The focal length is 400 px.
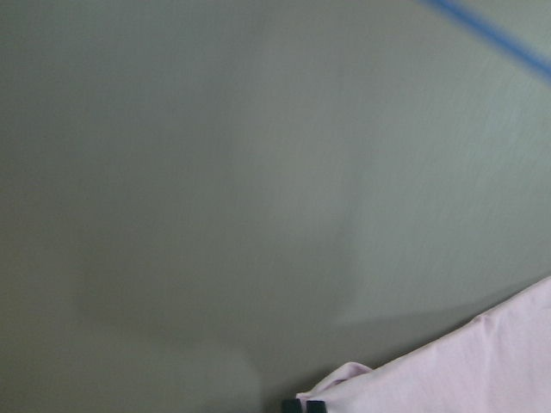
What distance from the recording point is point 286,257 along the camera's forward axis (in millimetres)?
177

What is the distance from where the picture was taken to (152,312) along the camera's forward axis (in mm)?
173

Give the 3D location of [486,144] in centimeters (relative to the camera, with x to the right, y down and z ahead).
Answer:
(9.8, -3.0, 18.6)

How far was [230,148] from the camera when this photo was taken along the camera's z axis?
17.9 centimetres

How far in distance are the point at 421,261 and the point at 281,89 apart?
0.100 metres

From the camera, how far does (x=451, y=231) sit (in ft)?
0.592

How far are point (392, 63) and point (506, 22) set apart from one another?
0.061 meters

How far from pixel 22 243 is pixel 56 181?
0.097 ft

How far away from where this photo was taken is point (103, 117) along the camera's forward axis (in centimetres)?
17.8

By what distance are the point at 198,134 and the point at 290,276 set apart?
0.075 m

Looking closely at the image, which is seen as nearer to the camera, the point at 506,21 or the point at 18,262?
the point at 18,262

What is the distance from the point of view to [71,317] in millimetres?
170

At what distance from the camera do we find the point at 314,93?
7.23 inches

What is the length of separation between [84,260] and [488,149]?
0.619ft

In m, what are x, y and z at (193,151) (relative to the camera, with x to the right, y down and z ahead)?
(-0.037, -0.025, 0.178)

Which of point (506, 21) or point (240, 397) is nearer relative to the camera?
point (240, 397)

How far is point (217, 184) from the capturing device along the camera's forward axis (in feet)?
0.580

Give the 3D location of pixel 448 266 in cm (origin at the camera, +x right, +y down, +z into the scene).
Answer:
(7.7, 2.6, 17.9)

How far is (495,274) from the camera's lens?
0.180 m

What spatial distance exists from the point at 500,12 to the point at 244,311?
7.38 inches
